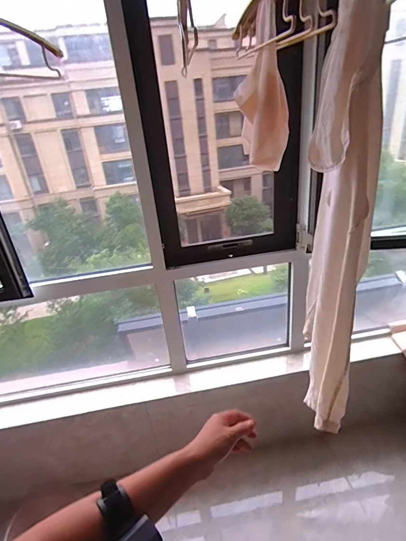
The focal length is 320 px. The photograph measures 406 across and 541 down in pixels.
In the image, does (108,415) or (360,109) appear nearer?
(360,109)

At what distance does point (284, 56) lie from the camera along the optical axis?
107.4 centimetres

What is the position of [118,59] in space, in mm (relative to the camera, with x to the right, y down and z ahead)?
(-277, -691, 1079)

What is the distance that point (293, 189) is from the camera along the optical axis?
1.305 metres

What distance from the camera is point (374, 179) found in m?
0.534

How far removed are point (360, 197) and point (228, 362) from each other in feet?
3.875

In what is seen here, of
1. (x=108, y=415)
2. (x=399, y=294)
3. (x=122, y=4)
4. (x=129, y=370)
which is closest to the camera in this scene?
(x=122, y=4)

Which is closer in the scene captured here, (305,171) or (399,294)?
(305,171)

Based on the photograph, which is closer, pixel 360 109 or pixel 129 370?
pixel 360 109

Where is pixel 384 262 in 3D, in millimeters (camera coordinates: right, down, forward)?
(1008, -39, 1786)

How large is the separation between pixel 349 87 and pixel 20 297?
46.28 inches

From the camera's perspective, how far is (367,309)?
5.954 feet

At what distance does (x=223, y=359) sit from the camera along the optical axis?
1575 millimetres

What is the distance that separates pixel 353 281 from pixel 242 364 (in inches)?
42.02

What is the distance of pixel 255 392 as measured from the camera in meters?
1.490

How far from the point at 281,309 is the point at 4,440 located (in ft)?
4.647

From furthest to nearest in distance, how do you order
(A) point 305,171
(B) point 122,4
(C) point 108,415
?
(C) point 108,415 > (A) point 305,171 > (B) point 122,4

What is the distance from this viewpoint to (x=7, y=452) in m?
1.416

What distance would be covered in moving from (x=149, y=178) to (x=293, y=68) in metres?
0.615

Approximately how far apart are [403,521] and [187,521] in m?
1.232

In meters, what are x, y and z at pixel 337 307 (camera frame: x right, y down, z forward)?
(0.262, 0.073, 0.620)

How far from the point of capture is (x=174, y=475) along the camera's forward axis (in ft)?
1.483

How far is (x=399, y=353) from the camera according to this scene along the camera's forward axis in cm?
149.6
